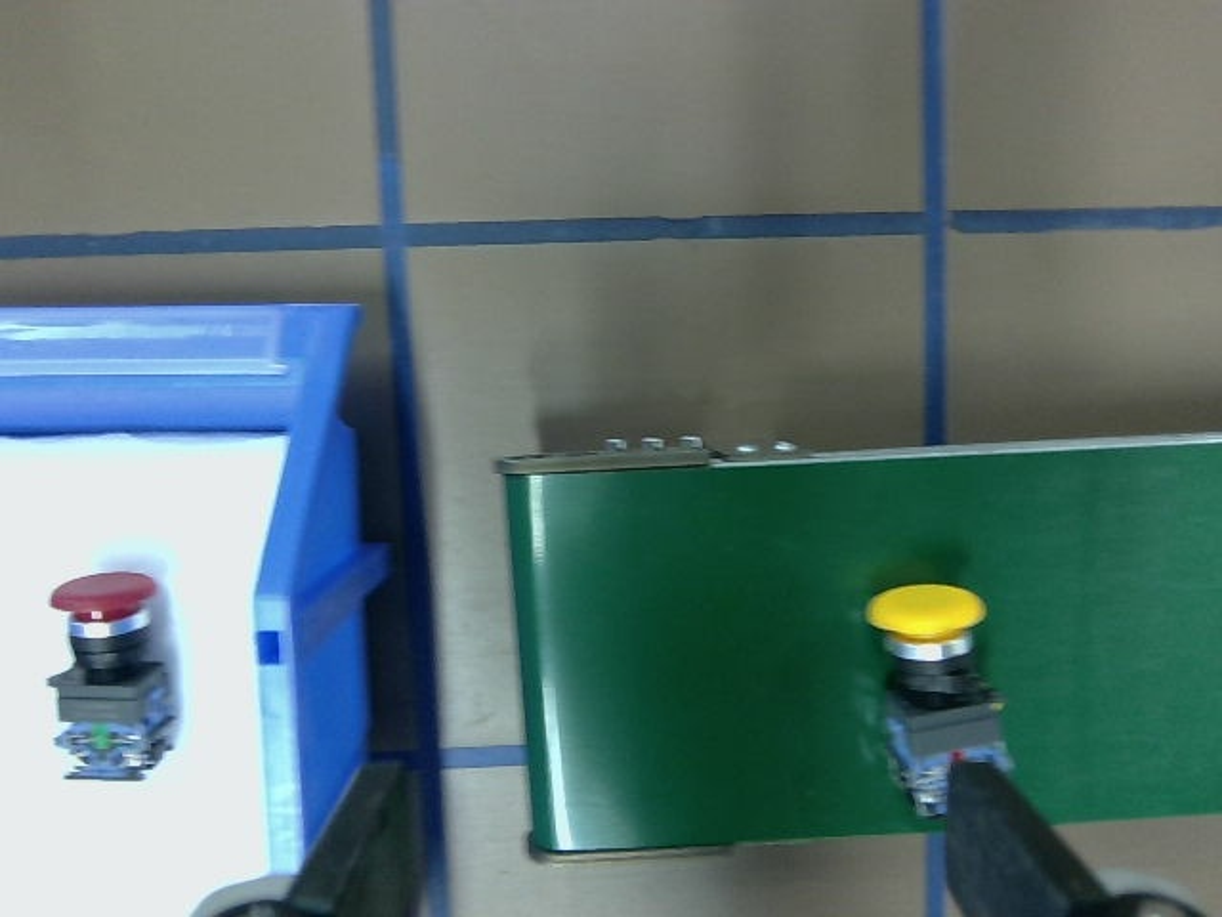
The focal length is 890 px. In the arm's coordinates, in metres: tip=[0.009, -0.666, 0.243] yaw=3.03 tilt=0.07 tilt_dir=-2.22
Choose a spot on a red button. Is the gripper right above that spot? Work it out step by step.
Red button: at (104, 597)
Where the gripper would land: (637, 586)
Error right in the image ≈ -0.205 m
Error up in the image ≈ 0.000 m
Image right, in the arm's axes = (cos(yaw), sin(yaw)) = (cos(3.03), sin(3.03)) = (-0.994, 0.111)
Image up, in the arm's axes = (-sin(yaw), cos(yaw)) = (-0.111, -0.994)
Move = error right × image right + error up × image up = -0.205 × (-0.994, 0.111) + 0.000 × (-0.111, -0.994) = (0.204, -0.023) m
Goal = tip + move = (0.009, -0.666) + (0.204, -0.023) = (0.213, -0.689) m
Length of the move = √(0.204² + (-0.023)²) = 0.205 m
Lined up (within 0.02 m)? 0.205 ≥ 0.02, so no
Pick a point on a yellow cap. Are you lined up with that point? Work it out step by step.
Yellow cap: at (927, 612)
Where the gripper would land: (637, 586)
Error right in the image ≈ 0.107 m
Error up in the image ≈ -0.009 m
Image right, in the arm's axes = (cos(yaw), sin(yaw)) = (cos(3.03), sin(3.03)) = (-0.994, 0.111)
Image up, in the arm's axes = (-sin(yaw), cos(yaw)) = (-0.111, -0.994)
Move = error right × image right + error up × image up = 0.107 × (-0.994, 0.111) + (-0.009) × (-0.111, -0.994) = (-0.105, 0.021) m
Goal = tip + move = (0.009, -0.666) + (-0.105, 0.021) = (-0.096, -0.645) m
Length of the move = √((-0.105)² + 0.021²) = 0.107 m
Lined up (within 0.02 m)? 0.107 ≥ 0.02, so no
